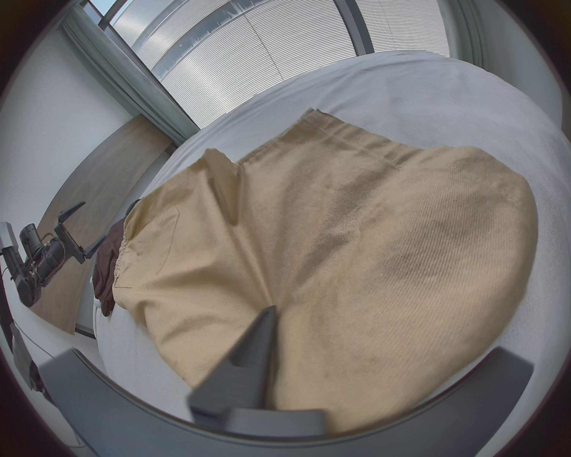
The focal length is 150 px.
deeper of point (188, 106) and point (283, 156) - Point (188, 106)
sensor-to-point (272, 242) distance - 116 mm
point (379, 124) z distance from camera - 126 mm
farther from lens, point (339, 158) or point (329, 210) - Point (339, 158)
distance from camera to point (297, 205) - 123 mm
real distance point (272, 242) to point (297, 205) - 35 mm
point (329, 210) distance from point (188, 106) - 1475 mm
